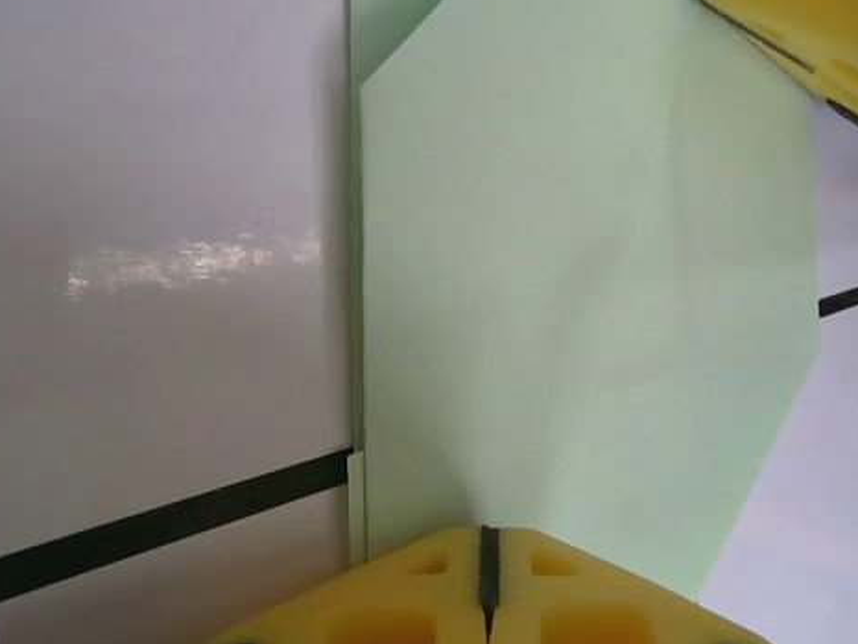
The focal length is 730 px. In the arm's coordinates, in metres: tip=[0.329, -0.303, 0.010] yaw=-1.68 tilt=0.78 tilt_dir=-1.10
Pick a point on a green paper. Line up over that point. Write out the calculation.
Green paper: at (589, 286)
Where the gripper would land: (471, 556)
Offset right in the picture ~ 0.020 m
Offset up in the picture ~ 0.035 m
Picture right, in the arm's axes = (cos(yaw), sin(yaw)) = (cos(-1.68), sin(-1.68)) = (-0.109, -0.994)
Picture up, in the arm's axes = (-sin(yaw), cos(yaw)) = (0.994, -0.109)
Move = offset right * picture right + offset up * picture up = 0.020 * (-0.109, -0.994) + 0.035 * (0.994, -0.109) = (0.033, -0.024) m
New position = tip + move = (0.329, -0.303) + (0.033, -0.024) = (0.362, -0.327) m
Distance to move = sqrt(0.033**2 + (-0.024)**2) = 0.041 m
Lined up before moving (within 0.02 m)? 0.041 >= 0.02, so no
